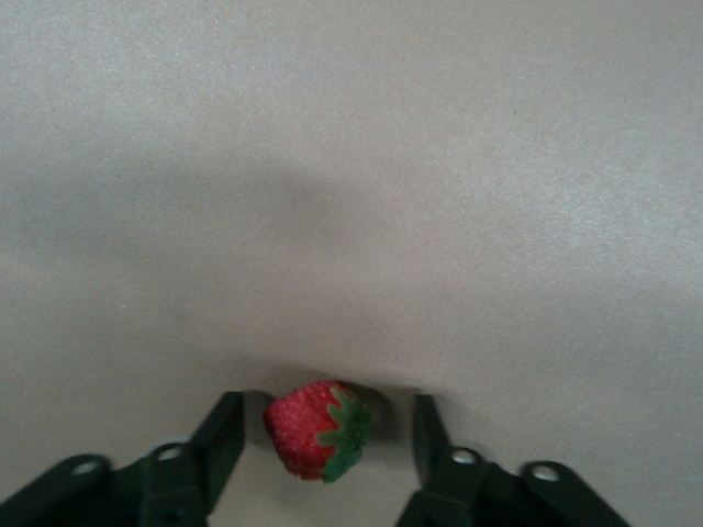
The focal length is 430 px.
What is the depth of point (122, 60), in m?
0.14
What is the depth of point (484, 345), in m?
0.15
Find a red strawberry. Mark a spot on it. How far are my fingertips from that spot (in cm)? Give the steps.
Where the fingertips would meet: at (328, 429), depth ≈ 16.4 cm
Red strawberry: at (319, 425), depth ≈ 13.4 cm
Ahead = object depth − fingertip depth = 13.4 − 16.4 = -3.0 cm
Right of the fingertips ≈ -0.1 cm
Down from the fingertips ≈ -1.3 cm
Total distance = √(ahead² + right² + down²) = √((-3.0)² + (-0.1)² + (-1.3)²) = 3.3 cm
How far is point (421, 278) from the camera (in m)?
0.14
